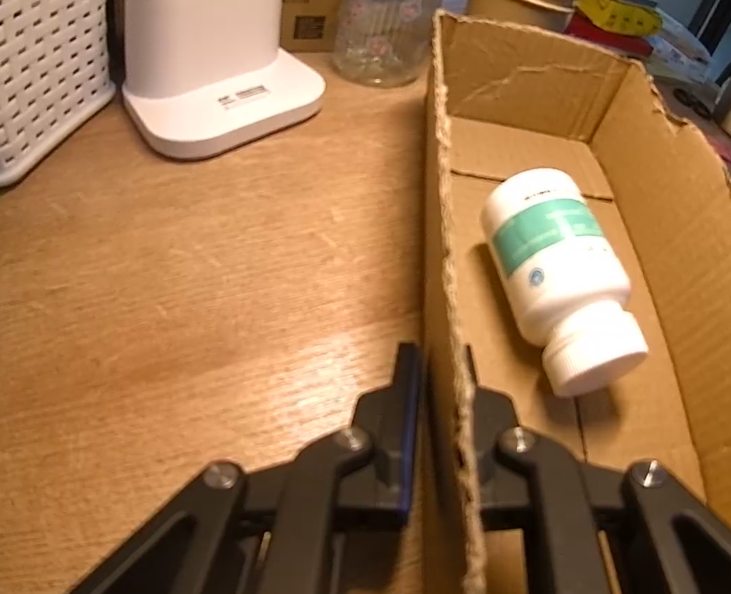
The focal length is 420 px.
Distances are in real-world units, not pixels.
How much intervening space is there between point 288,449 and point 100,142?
0.177 m

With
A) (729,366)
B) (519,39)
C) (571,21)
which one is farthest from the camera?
(571,21)

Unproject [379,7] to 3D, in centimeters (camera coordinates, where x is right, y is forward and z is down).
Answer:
(0.2, 19.4, -15.9)

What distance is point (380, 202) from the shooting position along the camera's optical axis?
0.182 metres

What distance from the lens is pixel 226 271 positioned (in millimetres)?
151

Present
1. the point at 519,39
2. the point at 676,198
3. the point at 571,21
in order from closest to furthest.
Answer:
the point at 676,198 < the point at 519,39 < the point at 571,21

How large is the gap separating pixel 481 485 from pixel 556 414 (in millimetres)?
76

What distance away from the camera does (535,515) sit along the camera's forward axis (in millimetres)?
62

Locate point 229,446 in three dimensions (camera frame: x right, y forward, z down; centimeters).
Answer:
(-4.2, 11.7, 4.5)

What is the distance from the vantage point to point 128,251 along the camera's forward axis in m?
0.148

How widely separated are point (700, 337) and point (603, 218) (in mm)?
85

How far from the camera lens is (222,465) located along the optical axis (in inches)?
2.94

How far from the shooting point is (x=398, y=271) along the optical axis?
6.41 inches

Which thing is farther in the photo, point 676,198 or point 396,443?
point 676,198

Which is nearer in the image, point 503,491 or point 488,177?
point 503,491

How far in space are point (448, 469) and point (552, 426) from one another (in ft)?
0.227

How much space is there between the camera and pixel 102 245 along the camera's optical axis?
14.7 cm

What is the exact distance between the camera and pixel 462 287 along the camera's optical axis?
0.528 feet

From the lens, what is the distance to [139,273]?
14.3 cm

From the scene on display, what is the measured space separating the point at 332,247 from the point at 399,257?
27 millimetres

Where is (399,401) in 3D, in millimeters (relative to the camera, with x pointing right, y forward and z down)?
(7, 95, 24)

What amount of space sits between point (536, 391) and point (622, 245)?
10.1 centimetres
